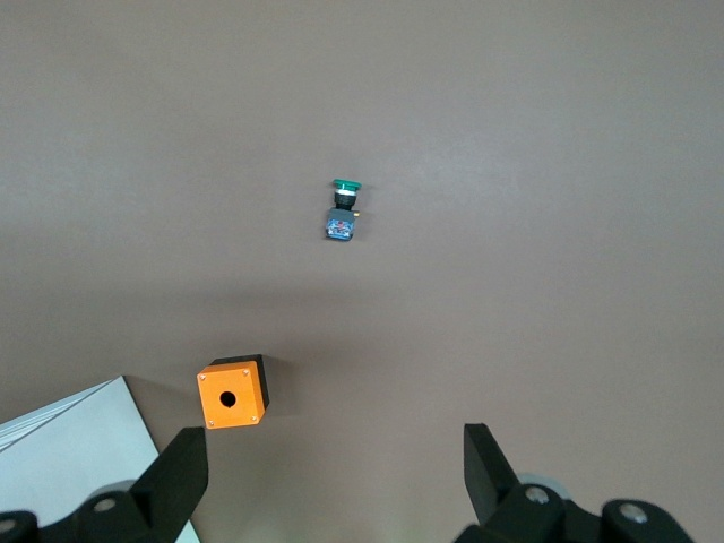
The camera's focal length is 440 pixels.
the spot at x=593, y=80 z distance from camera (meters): 0.570
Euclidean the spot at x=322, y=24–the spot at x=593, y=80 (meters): 0.363
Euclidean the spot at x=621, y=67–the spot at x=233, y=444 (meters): 0.754
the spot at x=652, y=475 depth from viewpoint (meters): 0.638
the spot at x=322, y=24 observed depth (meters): 0.572
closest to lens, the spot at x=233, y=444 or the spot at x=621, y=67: spot at x=621, y=67
